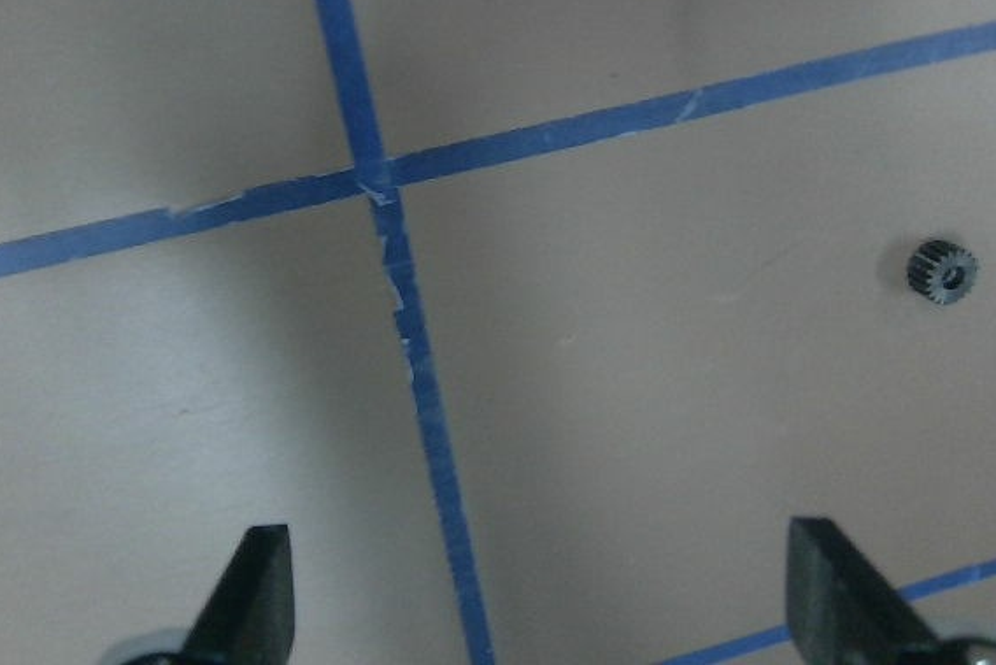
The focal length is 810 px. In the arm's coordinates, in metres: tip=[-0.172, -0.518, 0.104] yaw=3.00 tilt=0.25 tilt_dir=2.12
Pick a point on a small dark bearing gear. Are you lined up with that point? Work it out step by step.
Small dark bearing gear: at (940, 269)
Spot straight below the gripper: (452, 311)
Error right in the picture ~ 0.179 m
Error up in the picture ~ 0.004 m
Picture right, in the arm's axes = (cos(yaw), sin(yaw)) = (cos(3.00), sin(3.00)) = (-0.990, 0.141)
Picture up, in the arm's axes = (-sin(yaw), cos(yaw)) = (-0.141, -0.990)
Move = error right * picture right + error up * picture up = 0.179 * (-0.990, 0.141) + 0.004 * (-0.141, -0.990) = (-0.178, 0.021) m
Goal = tip + move = (-0.172, -0.518) + (-0.178, 0.021) = (-0.350, -0.497) m
Length of the move = sqrt((-0.178)**2 + 0.021**2) = 0.179 m
Lined up (within 0.02 m)? 0.179 >= 0.02, so no
